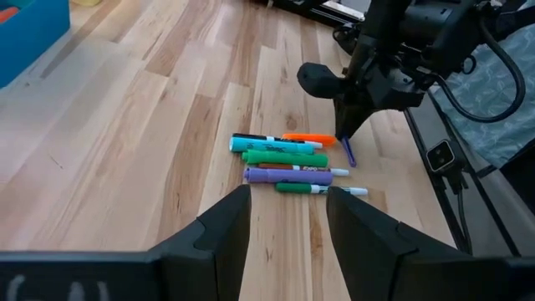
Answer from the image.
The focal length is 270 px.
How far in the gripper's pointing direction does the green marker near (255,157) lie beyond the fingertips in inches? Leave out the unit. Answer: 9.1
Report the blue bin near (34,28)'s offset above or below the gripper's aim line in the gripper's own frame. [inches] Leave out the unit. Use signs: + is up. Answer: 3.4
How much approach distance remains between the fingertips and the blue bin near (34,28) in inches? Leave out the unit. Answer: 10.5
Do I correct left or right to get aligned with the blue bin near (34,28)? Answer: left
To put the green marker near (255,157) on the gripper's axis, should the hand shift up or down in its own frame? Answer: down
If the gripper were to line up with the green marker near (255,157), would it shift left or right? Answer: left
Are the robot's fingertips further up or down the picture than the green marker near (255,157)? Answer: down
